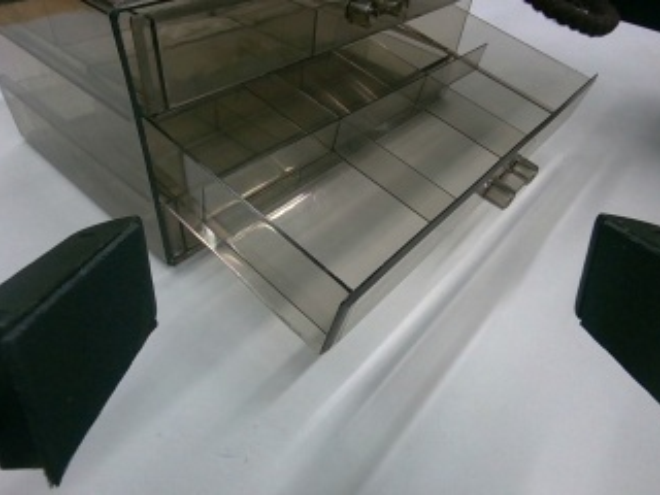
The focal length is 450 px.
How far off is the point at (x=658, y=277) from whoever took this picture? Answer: Approximately 0.065 meters
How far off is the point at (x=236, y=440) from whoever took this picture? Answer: Approximately 0.146 meters
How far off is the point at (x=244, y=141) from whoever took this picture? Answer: Approximately 0.191 meters
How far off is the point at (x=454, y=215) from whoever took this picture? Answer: Approximately 0.164 meters
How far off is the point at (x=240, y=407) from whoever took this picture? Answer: Approximately 0.154 meters
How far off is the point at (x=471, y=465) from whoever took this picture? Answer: Approximately 0.148 meters
